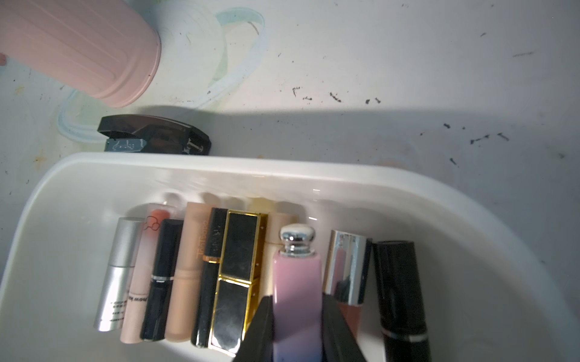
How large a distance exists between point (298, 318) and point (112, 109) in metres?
0.275

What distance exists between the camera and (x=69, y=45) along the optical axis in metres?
0.153

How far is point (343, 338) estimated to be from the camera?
66 millimetres

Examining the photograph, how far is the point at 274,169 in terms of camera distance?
83mm

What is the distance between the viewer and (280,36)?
0.551 ft

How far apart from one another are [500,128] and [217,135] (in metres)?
0.186

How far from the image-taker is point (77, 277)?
13.9 cm

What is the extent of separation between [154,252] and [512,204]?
21.9 centimetres

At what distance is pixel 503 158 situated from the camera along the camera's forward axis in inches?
4.31

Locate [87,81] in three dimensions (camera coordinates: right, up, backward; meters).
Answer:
(-0.178, 0.086, -0.177)

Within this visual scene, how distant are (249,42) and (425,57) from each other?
0.137 metres

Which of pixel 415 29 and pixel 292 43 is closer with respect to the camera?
pixel 415 29

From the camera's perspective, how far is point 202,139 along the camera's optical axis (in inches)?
6.30

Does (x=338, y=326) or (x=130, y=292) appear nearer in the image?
(x=338, y=326)

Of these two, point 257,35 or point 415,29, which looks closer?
point 415,29

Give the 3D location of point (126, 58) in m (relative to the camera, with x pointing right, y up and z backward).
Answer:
(-0.147, 0.106, -0.181)

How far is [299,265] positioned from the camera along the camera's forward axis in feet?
0.255

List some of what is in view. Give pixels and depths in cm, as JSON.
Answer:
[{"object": "pale pink lipstick", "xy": [139, 282], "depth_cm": 14.6}]
